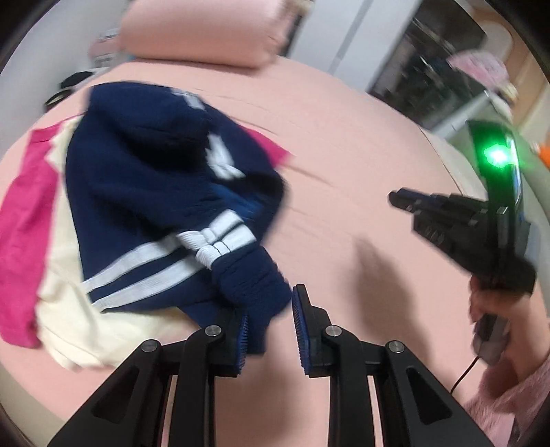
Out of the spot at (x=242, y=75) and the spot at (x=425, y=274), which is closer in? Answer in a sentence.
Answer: The spot at (x=425, y=274) is closer.
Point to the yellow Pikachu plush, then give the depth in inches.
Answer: I don't see any yellow Pikachu plush in this image.
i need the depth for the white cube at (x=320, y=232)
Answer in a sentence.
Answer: I can't find the white cube in this picture.
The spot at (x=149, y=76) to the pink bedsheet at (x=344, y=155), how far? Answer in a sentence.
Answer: It's about 23.9 inches.
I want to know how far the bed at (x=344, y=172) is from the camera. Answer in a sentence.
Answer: I'd say 15.9 inches.
